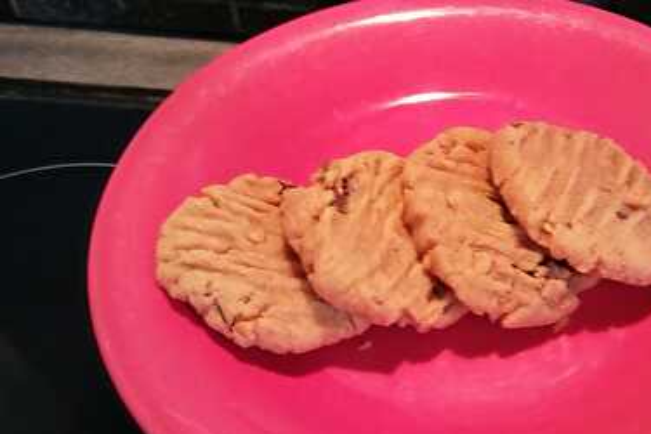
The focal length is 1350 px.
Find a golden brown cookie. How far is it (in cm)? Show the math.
Pixel: (245, 269)
Edge pixels: (181, 205), (320, 346)
Size in pixels = sqrt((320 - 181)^2 + (346 - 205)^2) = 198 px
Real size ≈ 6.1 cm
Depth = focal length * real size / size in pixels = 1350 * 6.1 / 198 = 41.6 cm
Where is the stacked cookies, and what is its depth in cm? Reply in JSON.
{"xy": [422, 238], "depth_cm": 40.9}
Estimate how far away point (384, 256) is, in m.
0.407
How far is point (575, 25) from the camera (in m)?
0.486
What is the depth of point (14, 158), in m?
0.498
